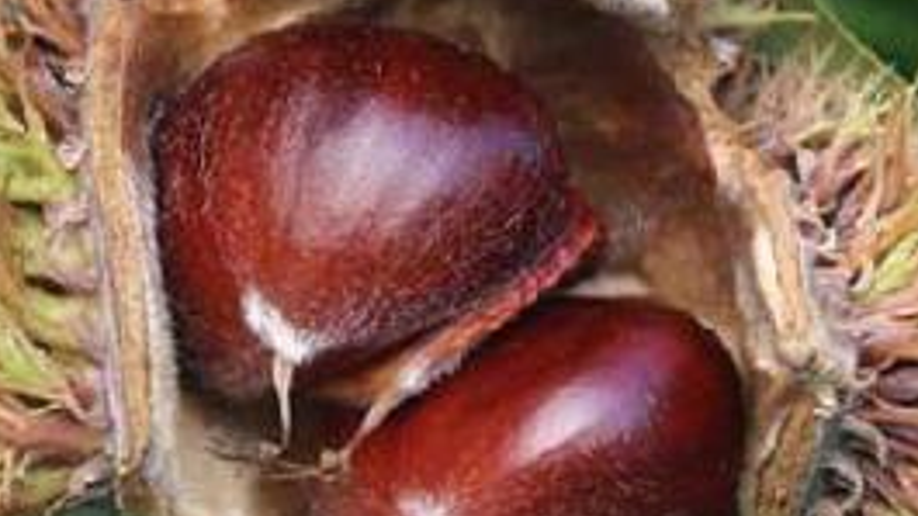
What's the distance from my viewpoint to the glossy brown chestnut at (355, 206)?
12.3 inches
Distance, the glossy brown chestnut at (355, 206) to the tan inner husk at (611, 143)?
1.0 inches
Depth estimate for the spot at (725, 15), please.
12.4 inches
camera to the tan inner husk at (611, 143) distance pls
12.9 inches
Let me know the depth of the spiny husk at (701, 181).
12.7 inches
